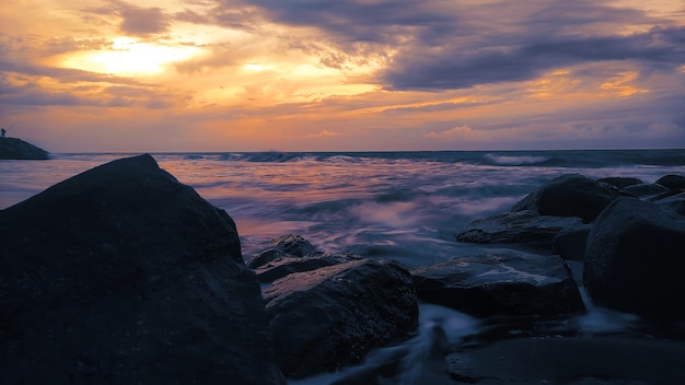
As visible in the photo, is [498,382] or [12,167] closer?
[498,382]

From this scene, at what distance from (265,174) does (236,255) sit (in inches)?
915

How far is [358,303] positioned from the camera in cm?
314

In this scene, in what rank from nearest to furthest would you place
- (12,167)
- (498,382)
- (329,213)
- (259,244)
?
(498,382) < (259,244) < (329,213) < (12,167)

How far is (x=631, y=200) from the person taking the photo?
162 inches

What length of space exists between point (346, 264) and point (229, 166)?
1280 inches

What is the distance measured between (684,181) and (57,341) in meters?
13.7

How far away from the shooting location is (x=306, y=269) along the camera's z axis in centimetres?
458

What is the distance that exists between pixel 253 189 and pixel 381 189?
189 inches

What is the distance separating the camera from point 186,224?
232 cm

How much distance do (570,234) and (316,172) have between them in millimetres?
21661

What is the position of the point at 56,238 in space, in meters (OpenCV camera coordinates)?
(-1.15, 0.19, 2.11)

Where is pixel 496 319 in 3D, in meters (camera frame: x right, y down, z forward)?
(1.06, 0.88, 3.64)

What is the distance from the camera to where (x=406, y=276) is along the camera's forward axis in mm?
3641

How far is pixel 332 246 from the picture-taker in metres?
7.68

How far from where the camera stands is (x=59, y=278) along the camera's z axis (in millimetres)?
2027

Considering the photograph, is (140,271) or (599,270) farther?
(599,270)

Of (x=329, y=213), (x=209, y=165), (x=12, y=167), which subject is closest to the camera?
(x=329, y=213)

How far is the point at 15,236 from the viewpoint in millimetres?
2088

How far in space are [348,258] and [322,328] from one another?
2210 mm

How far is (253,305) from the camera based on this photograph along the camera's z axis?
223 cm

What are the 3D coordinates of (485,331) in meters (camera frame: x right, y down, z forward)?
(0.94, 0.92, 3.46)

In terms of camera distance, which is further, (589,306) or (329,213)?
(329,213)
